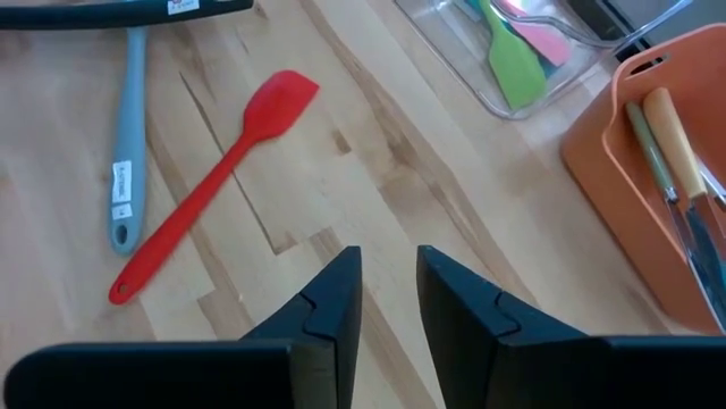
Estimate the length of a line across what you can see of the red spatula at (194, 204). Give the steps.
True size ≈ 20.7 cm
Edge pixels: (114, 303), (301, 75)
Apparent size = √((301 − 114)² + (303 − 75)²) = 295 px
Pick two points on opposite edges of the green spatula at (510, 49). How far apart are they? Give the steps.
True size ≈ 3.3 cm
Edge pixels: (489, 59), (525, 43)
Apparent size = √((525 − 489)² + (59 − 43)²) = 39 px
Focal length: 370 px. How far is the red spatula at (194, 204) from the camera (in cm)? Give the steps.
Distance = focal length × true size ÷ apparent size = 370 × 20.7 ÷ 295 = 26.0 cm
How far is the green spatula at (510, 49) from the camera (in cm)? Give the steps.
Distance = focal length × true size ÷ apparent size = 370 × 3.3 ÷ 39 = 31.3 cm
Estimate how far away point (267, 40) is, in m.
0.31
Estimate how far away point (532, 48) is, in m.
0.32
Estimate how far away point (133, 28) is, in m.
0.28
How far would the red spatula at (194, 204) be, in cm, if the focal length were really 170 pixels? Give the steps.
Distance = focal length × true size ÷ apparent size = 170 × 20.7 ÷ 295 = 11.9 cm
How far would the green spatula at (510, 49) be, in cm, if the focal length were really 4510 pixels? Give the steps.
Distance = focal length × true size ÷ apparent size = 4510 × 3.3 ÷ 39 = 381.6 cm
